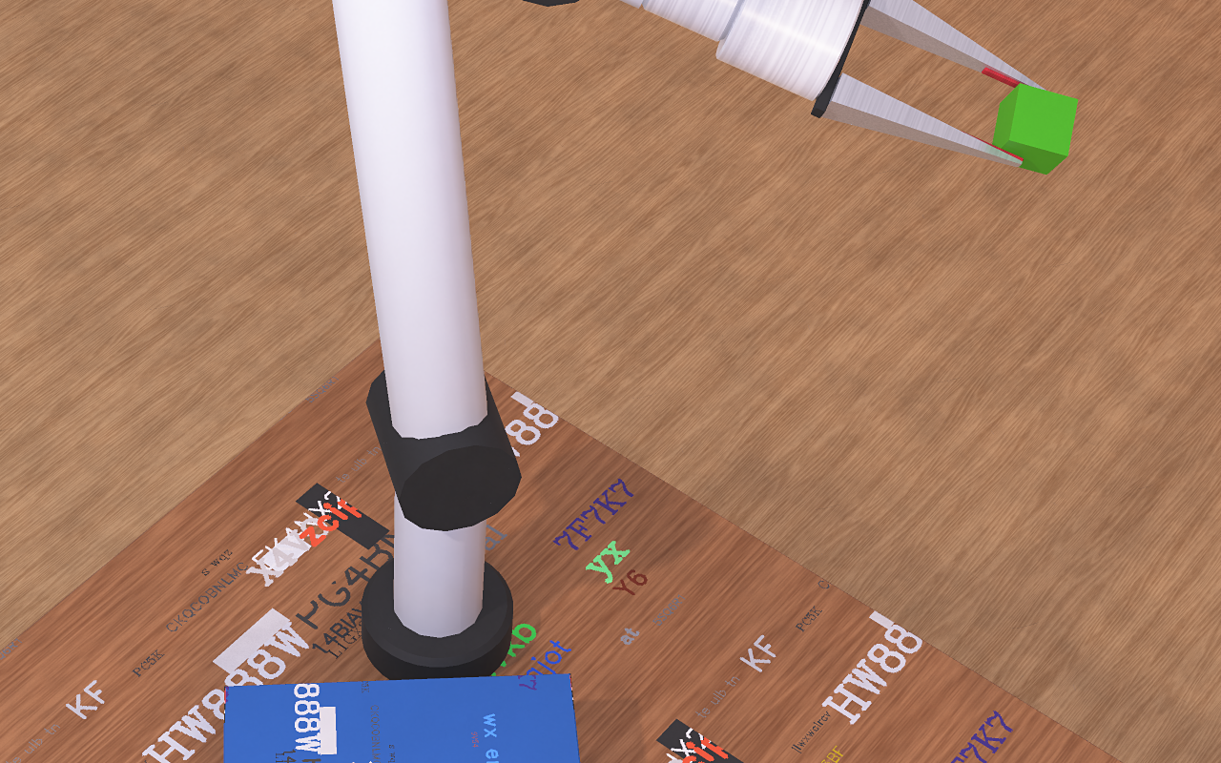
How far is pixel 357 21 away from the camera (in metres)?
1.203

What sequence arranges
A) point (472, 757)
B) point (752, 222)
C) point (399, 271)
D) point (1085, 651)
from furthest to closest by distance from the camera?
point (752, 222) → point (1085, 651) → point (472, 757) → point (399, 271)

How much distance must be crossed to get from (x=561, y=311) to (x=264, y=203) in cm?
36.3

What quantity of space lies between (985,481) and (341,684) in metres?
1.247

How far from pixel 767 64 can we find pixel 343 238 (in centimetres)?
143.5

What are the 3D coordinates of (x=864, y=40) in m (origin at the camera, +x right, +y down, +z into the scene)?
(0.310, -0.416, 3.086)

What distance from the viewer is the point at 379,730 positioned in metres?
1.466

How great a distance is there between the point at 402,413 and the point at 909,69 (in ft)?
5.729

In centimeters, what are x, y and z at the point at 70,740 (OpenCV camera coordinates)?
(-32.8, 21.8, 153.4)

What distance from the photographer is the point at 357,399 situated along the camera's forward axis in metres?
1.742

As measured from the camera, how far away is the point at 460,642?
5.122 feet

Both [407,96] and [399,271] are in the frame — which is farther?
[399,271]

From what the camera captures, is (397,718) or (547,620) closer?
(397,718)

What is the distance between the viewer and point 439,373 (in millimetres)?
1387

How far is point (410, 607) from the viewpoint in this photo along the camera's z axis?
1549 millimetres

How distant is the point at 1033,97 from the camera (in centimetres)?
141.8

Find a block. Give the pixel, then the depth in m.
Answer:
(1036, 127), 1.414 m

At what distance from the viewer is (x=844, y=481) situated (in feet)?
8.504
